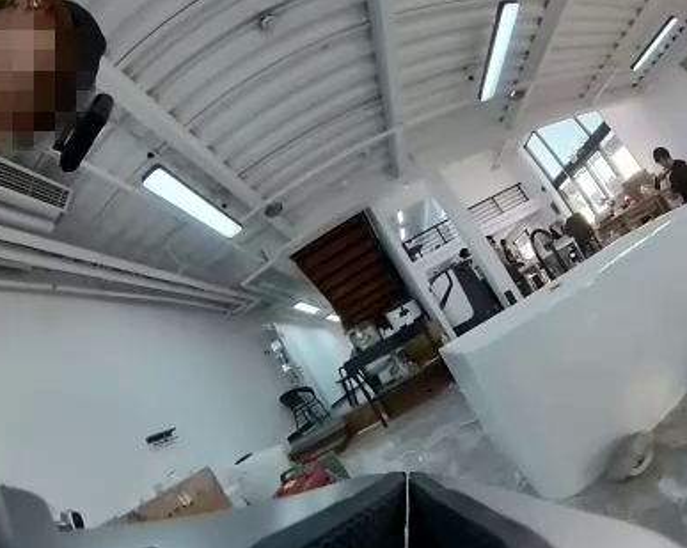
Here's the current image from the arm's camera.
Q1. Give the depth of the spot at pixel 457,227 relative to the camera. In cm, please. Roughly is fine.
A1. about 339 centimetres

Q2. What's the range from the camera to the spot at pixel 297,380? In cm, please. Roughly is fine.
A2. about 481 centimetres

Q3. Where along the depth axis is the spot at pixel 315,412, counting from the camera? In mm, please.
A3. about 3988 millimetres

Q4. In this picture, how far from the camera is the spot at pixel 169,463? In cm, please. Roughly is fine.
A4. about 183 centimetres

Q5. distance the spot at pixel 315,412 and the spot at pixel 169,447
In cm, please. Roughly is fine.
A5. about 244 centimetres

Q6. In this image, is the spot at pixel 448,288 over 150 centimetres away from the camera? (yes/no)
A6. yes

